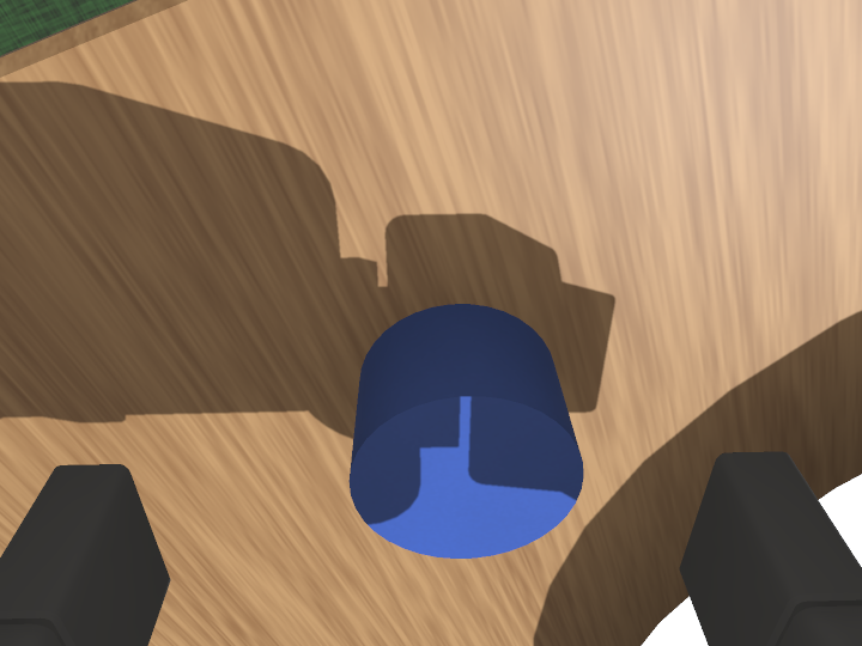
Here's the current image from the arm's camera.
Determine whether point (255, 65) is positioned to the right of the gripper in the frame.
Nope.

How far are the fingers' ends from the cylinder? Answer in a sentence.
The cylinder is located 0.5 inches from the end effector's fingertips.

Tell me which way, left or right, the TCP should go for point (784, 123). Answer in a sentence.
The lateral correction needed for point (784, 123) is to the right.

